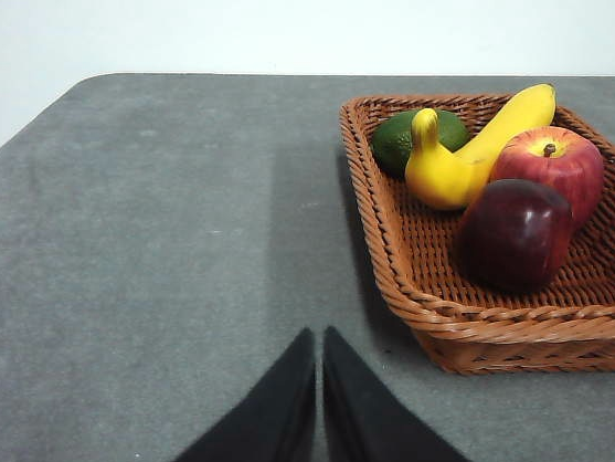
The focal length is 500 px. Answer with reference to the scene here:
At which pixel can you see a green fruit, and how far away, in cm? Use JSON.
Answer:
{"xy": [400, 138], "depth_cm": 39.6}

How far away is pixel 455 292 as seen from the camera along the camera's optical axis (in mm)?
303

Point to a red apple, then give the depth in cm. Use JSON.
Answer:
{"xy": [549, 167], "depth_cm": 31.0}

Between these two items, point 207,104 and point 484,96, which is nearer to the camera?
point 484,96

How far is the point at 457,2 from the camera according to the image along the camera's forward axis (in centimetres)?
65.1

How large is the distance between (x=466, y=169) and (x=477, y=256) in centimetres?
7.7

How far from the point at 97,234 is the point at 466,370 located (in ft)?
0.875

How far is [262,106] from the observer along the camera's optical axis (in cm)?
59.2

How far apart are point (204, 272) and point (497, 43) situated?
1.839 feet

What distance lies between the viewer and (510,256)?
0.914 feet

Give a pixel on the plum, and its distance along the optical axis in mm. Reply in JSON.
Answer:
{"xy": [512, 233], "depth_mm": 276}

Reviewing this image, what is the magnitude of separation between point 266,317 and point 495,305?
135 mm

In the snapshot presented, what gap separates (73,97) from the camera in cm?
60.8

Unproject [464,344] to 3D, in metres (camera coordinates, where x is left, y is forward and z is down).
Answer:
(-0.072, 0.232, 0.052)

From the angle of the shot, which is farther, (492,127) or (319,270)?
(492,127)

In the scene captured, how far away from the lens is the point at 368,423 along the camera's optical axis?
3.15 inches

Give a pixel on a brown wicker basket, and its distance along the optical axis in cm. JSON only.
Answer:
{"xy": [477, 314], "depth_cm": 21.3}

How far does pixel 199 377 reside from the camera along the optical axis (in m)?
0.263

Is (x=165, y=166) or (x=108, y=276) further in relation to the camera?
(x=165, y=166)

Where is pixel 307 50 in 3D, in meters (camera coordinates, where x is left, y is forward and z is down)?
(0.000, 0.679, -0.246)

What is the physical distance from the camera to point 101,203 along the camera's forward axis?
1.323ft

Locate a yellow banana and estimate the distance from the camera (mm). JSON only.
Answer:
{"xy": [477, 155], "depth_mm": 366}
